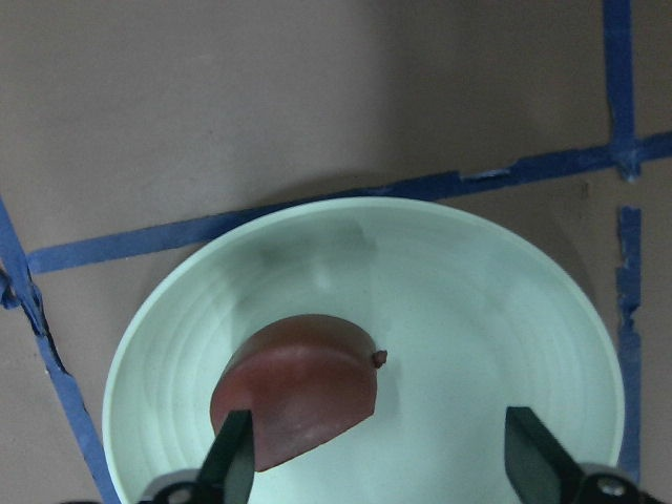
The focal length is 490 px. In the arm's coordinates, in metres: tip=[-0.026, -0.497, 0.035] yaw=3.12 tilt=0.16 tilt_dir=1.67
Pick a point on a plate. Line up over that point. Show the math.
Plate: at (486, 330)
Going straight down, the gripper lands at: (374, 412)
Error right in the image ≈ 0.049 m
Error up in the image ≈ 0.014 m
Image right, in the arm's axes = (cos(yaw), sin(yaw)) = (cos(3.12), sin(3.12)) = (-1.000, 0.022)
Image up, in the arm's axes = (-sin(yaw), cos(yaw)) = (-0.022, -1.000)
Move = error right × image right + error up × image up = 0.049 × (-1.000, 0.022) + 0.014 × (-0.022, -1.000) = (-0.049, -0.013) m
Goal = tip + move = (-0.026, -0.497) + (-0.049, -0.013) = (-0.075, -0.510) m
Distance to move = √((-0.049)² + (-0.013)²) = 0.051 m
Lined up to begin with (within 0.02 m)? 0.051 ≥ 0.02, so no
